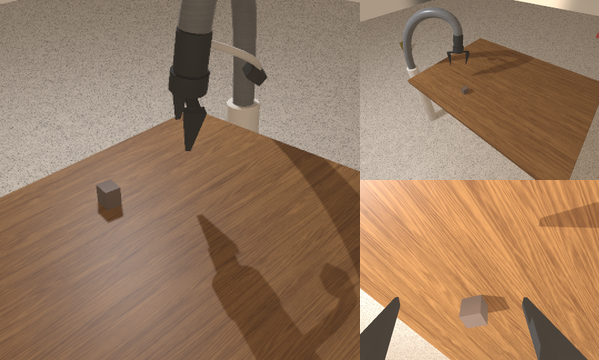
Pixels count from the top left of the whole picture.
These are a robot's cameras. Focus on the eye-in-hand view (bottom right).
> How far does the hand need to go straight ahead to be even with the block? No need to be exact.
About 108 mm
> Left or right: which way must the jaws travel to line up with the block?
Right
